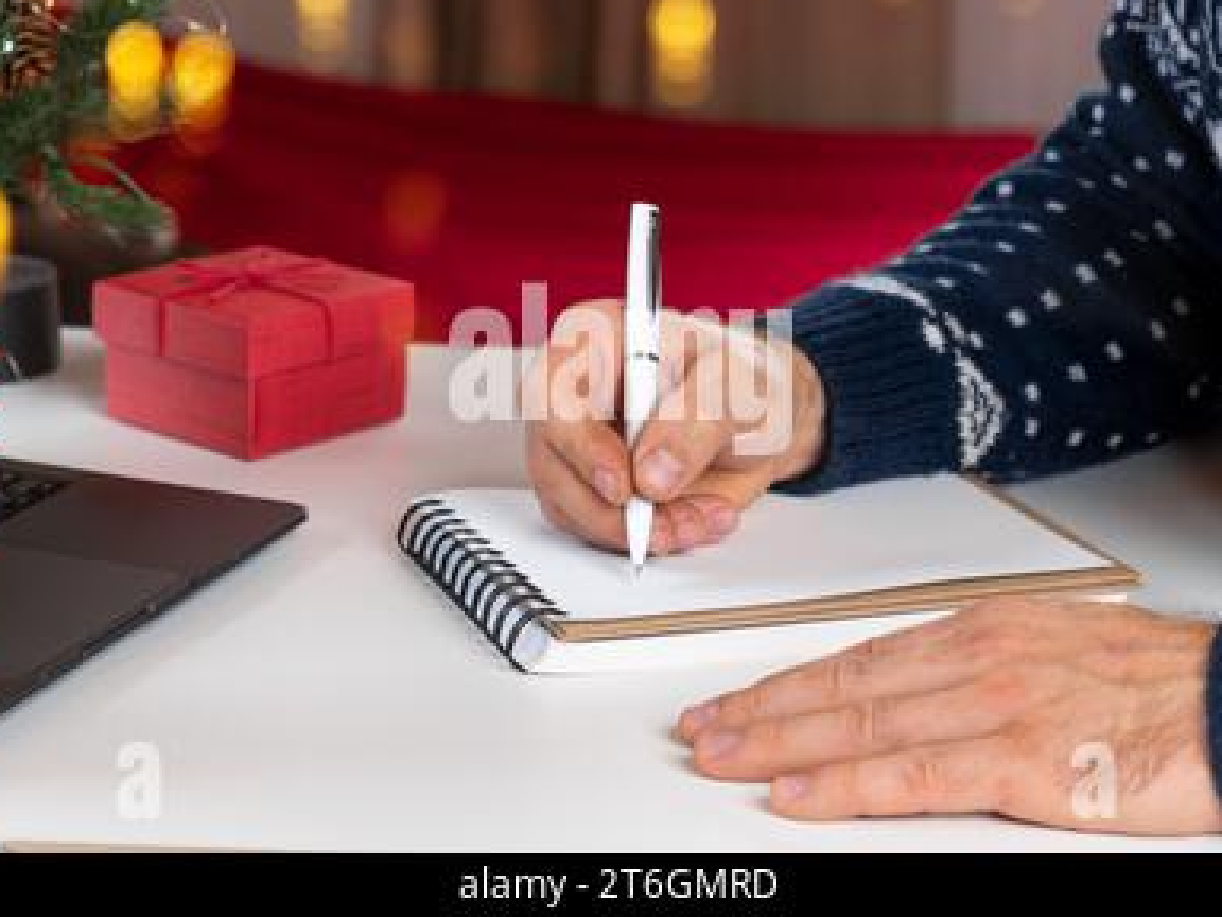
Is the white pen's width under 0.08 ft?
Yes.
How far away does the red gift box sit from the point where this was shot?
~4 ft.
